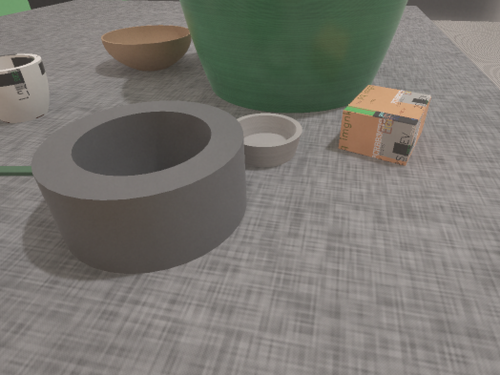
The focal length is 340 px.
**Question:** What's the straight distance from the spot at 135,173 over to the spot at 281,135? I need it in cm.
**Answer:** 11.9 centimetres

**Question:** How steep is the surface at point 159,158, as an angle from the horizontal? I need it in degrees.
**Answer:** 90°

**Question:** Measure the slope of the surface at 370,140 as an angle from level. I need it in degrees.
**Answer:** 90°

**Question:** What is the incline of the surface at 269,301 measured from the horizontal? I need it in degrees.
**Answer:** 0°

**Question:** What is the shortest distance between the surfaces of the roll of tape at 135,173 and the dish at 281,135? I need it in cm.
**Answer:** 1.1 centimetres

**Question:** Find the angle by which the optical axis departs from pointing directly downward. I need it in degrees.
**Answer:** 54°

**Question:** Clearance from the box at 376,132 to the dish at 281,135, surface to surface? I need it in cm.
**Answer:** 3.0 centimetres

